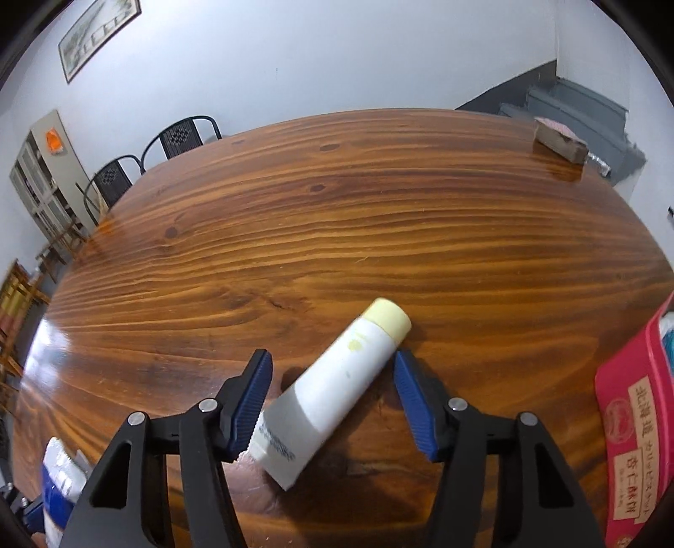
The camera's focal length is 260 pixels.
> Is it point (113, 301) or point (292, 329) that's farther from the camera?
point (113, 301)
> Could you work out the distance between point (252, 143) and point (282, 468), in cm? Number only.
46.8
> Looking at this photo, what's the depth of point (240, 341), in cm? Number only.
14.9
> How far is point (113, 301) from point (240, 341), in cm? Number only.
17.8
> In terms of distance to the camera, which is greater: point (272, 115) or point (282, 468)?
point (272, 115)
